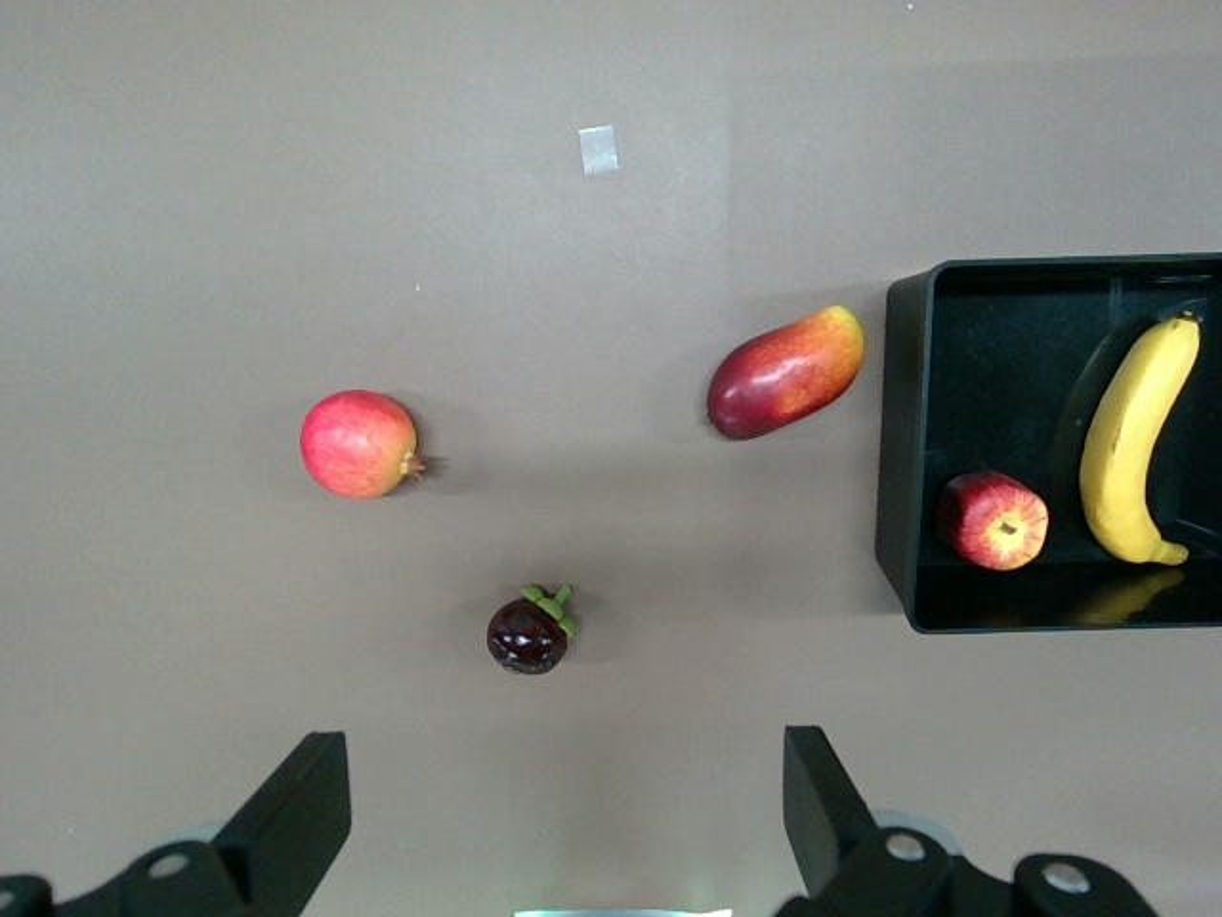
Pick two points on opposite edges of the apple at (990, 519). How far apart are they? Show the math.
Physical size ≈ 6.5 cm
Edges: (971, 559), (1012, 477)
Apparent size = √((1012 − 971)² + (559 − 477)²) = 92 px
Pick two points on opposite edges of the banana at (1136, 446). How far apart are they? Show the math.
Physical size ≈ 16.9 cm
Edges: (1130, 562), (1143, 335)
Apparent size = √((1143 − 1130)² + (562 − 335)²) = 227 px
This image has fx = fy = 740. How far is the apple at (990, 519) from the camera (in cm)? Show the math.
Depth = focal length × physical size / apparent size = 740 × 6.5 / 92 = 52.3 cm
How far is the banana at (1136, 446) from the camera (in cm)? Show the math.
Depth = focal length × physical size / apparent size = 740 × 16.9 / 227 = 55.1 cm
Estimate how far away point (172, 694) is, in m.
0.62
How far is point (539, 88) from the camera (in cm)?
50.4
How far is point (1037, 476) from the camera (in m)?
0.57
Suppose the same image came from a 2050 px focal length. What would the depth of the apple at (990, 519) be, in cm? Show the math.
Depth = focal length × physical size / apparent size = 2050 × 6.5 / 92 = 144.8 cm
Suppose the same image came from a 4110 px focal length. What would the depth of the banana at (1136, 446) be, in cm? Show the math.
Depth = focal length × physical size / apparent size = 4110 × 16.9 / 227 = 306.0 cm
